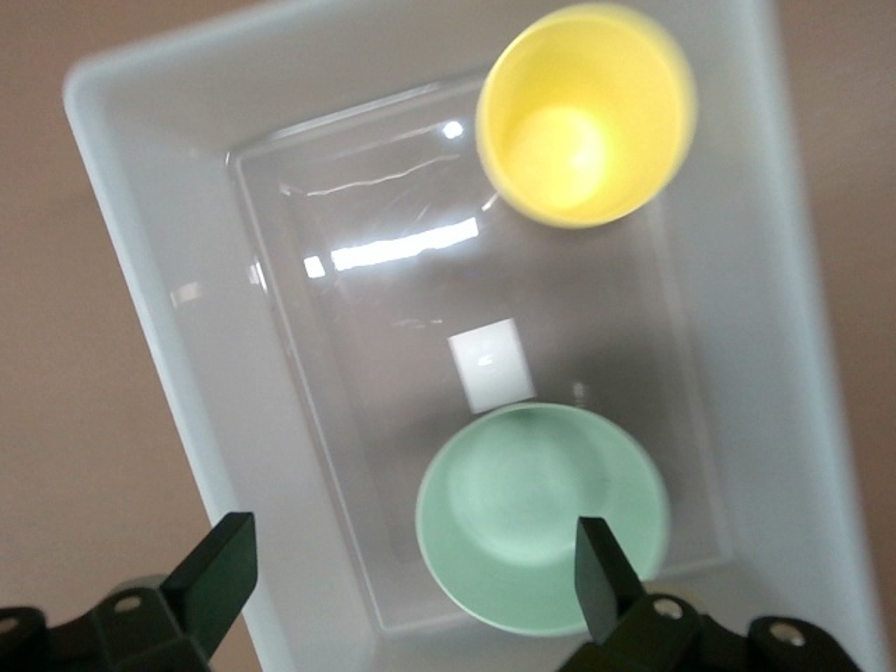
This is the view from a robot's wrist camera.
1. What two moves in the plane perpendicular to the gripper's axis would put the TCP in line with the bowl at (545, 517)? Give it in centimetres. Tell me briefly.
The gripper should go 6.2 cm right and 4.8 cm down.
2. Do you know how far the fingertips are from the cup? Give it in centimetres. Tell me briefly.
The cup lies roughly 22.1 cm from the fingertips.
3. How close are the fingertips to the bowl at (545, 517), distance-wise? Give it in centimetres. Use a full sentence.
From the fingertips, the distance to the bowl comes to 15.7 cm.
